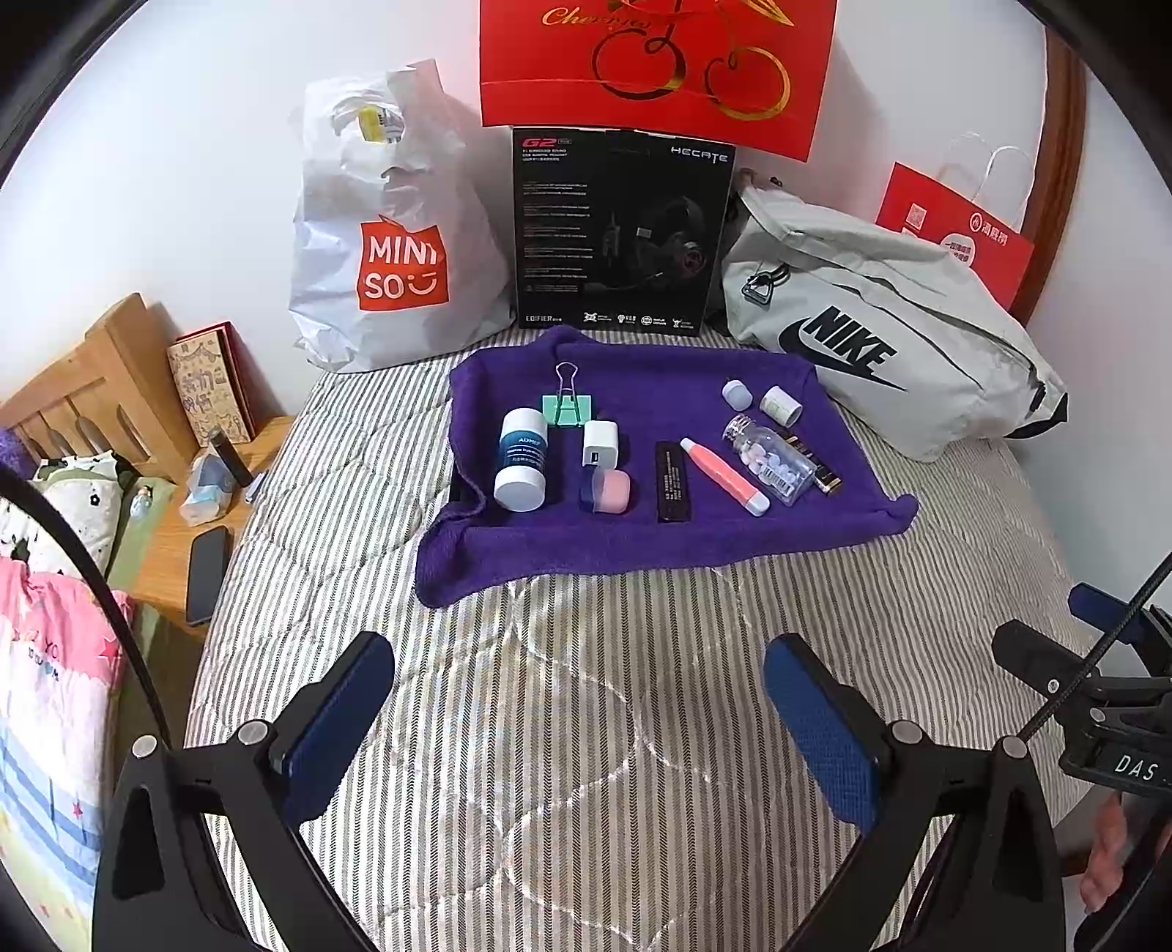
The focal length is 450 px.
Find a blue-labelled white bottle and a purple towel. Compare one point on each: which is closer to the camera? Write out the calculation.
Blue-labelled white bottle: at (518, 491), depth ≈ 30.6 cm
Purple towel: at (661, 391), depth ≈ 41.2 cm
Depths: 30.6 < 41.2
Closer to the camera: blue-labelled white bottle
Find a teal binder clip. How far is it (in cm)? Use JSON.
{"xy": [563, 408], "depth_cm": 37.4}
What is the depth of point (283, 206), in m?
0.394
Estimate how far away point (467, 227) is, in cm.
32.8
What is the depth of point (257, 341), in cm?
55.2
